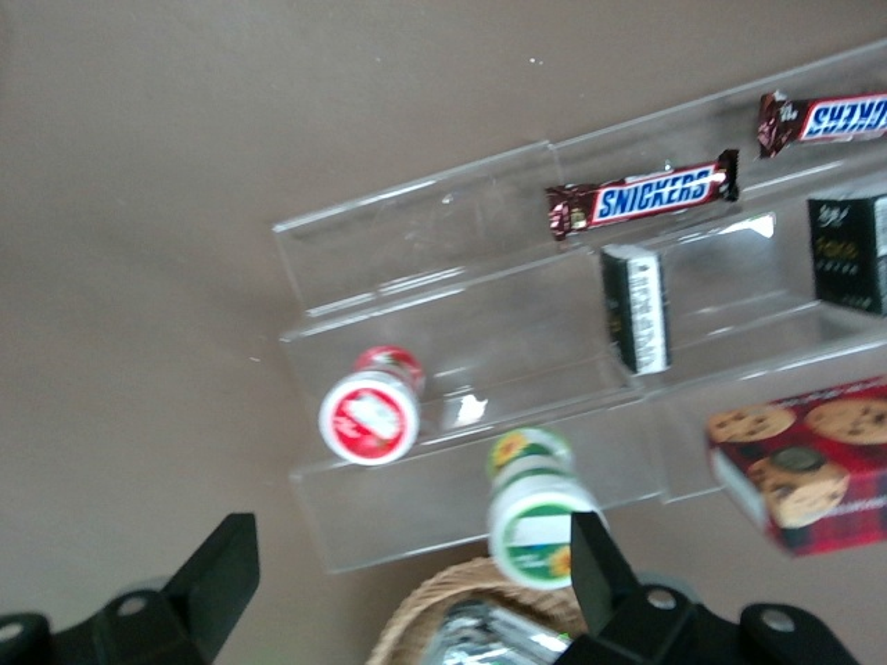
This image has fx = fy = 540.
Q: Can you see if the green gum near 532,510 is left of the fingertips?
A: no
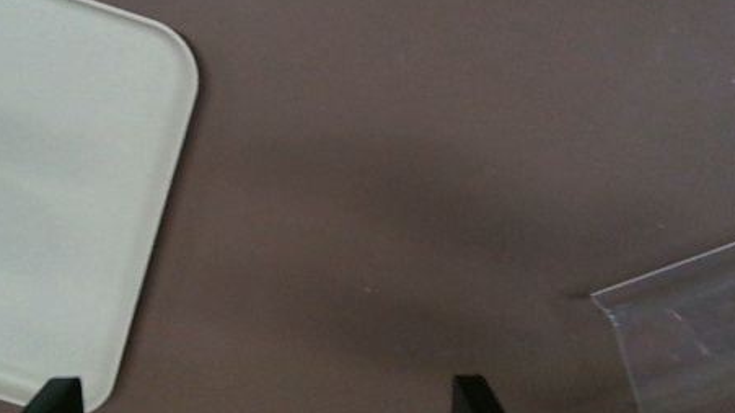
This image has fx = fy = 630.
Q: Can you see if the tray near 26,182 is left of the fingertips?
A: yes
